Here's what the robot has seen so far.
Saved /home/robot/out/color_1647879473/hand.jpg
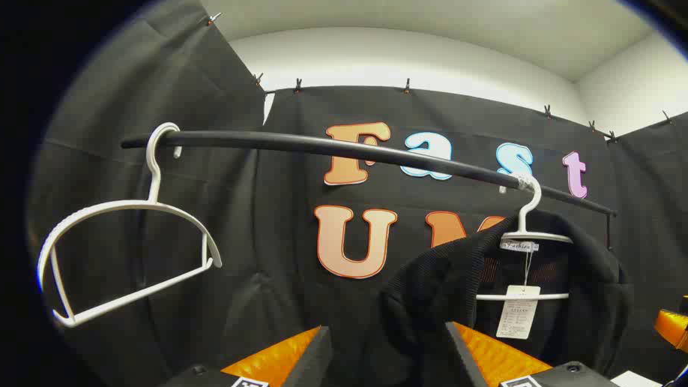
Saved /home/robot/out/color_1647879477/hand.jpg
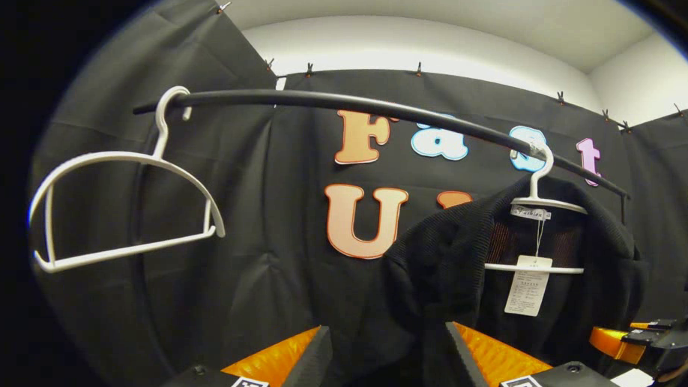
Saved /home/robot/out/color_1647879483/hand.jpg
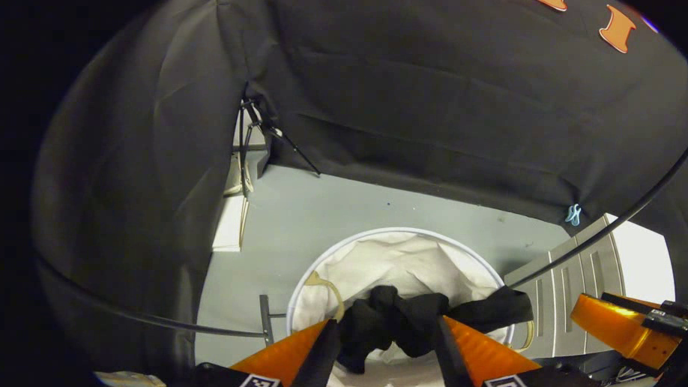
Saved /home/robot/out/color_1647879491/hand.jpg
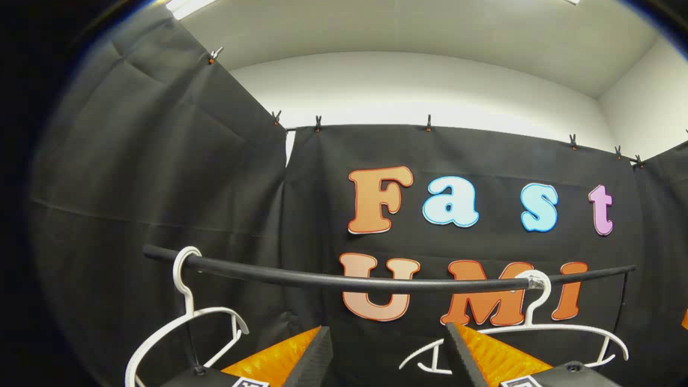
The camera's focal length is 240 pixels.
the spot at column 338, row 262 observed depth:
94.8cm
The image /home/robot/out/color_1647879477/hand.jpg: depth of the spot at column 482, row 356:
7.4cm
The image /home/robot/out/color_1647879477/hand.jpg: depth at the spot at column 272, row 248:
94.7cm
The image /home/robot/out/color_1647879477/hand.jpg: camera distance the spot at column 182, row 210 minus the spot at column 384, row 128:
-36.8cm
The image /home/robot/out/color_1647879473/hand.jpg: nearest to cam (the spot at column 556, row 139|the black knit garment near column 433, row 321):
the black knit garment near column 433, row 321
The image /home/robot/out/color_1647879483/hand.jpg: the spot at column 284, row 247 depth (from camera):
81.4cm
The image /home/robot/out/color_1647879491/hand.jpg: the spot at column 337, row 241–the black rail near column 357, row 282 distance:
76.6cm
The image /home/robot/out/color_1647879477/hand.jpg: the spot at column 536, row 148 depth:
23.7cm
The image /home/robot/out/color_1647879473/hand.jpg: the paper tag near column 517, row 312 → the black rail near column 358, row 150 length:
30.1cm
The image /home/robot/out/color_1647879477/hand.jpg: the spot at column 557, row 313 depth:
16.3cm
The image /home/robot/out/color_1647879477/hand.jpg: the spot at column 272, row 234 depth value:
95.7cm
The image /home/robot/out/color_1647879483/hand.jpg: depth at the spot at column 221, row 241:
81.3cm
